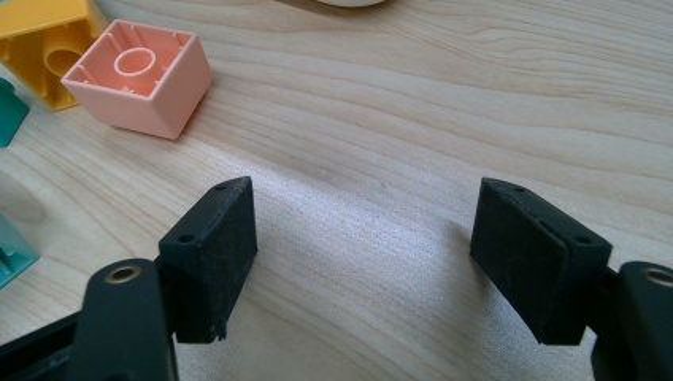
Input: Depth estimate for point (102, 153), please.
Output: 12.1 cm
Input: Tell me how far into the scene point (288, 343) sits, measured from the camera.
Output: 9.1 cm
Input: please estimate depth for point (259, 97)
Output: 13.3 cm
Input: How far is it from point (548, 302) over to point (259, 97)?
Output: 11.3 cm
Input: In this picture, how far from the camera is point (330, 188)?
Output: 11.4 cm
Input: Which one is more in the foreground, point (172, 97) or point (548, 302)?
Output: Point (548, 302)
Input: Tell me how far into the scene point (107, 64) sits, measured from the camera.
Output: 11.6 cm
